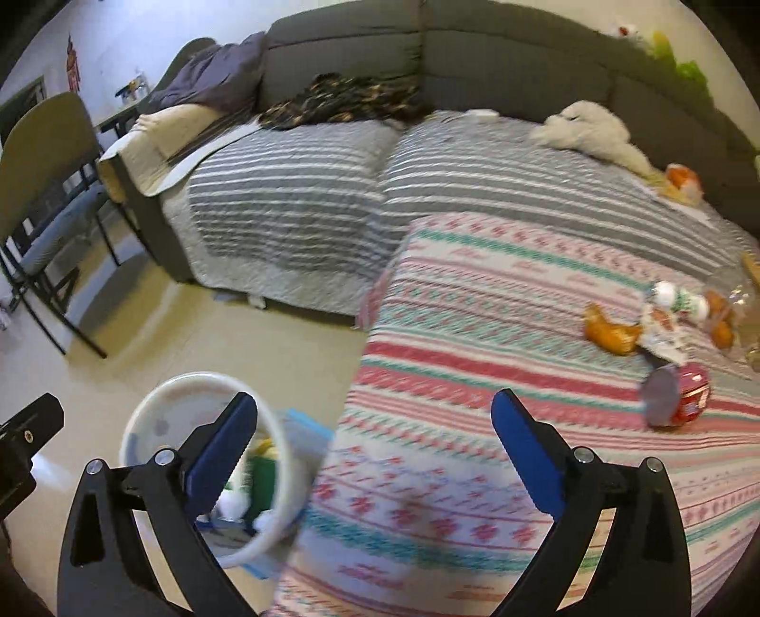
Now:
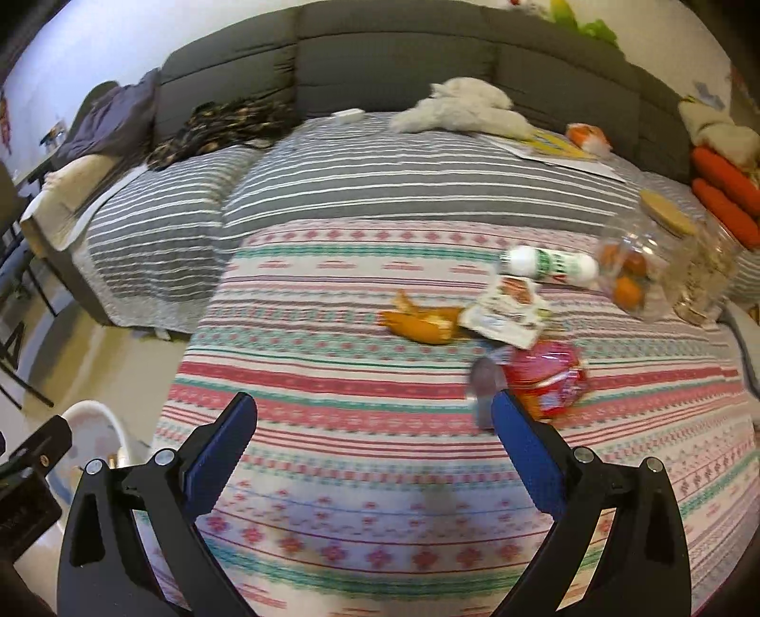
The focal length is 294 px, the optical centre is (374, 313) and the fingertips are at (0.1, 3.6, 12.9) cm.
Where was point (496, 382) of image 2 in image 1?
[675, 390]
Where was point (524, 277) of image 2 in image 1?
[665, 308]
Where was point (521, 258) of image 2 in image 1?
[667, 292]
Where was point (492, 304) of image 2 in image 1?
[652, 327]
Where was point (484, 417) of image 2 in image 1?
[653, 417]
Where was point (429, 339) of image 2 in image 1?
[615, 349]
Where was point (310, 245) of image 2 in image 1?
[501, 242]
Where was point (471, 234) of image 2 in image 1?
[624, 262]
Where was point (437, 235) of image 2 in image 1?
[602, 258]
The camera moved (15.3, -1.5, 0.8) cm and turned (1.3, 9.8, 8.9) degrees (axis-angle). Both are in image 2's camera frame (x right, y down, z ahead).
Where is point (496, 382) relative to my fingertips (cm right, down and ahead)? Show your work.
In image 1: (675, 390)
Lens distortion: too large to triangulate
Estimated depth ~ 17.2 cm
Right of the camera ~ 7.8 cm
Down from the camera ~ 4.4 cm
Offset = (right, down, depth) - fingertips = (7.8, 4.4, 17.2) - (0.1, 3.6, 12.9) = (7.7, 0.8, 4.3) cm
Between the fingers? no
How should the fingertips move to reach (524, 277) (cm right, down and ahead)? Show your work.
In image 1: (665, 308)
Lens distortion: too large to triangulate
Estimated depth ~ 27.1 cm
Right of the camera ~ 15.3 cm
Down from the camera ~ -3.7 cm
Offset = (right, down, depth) - fingertips = (15.3, -3.7, 27.1) - (0.1, 3.6, 12.9) = (15.2, -7.3, 14.2) cm
Between the fingers? no
